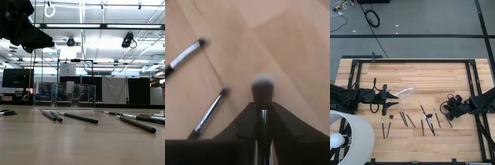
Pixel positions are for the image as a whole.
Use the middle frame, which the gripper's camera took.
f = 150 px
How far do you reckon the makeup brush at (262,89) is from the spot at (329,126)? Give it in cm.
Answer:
4.7 cm
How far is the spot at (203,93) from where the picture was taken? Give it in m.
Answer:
0.102 m
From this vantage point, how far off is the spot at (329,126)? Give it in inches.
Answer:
3.6 in
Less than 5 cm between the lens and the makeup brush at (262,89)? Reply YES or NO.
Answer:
NO
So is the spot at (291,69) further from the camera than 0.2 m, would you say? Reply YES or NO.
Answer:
NO
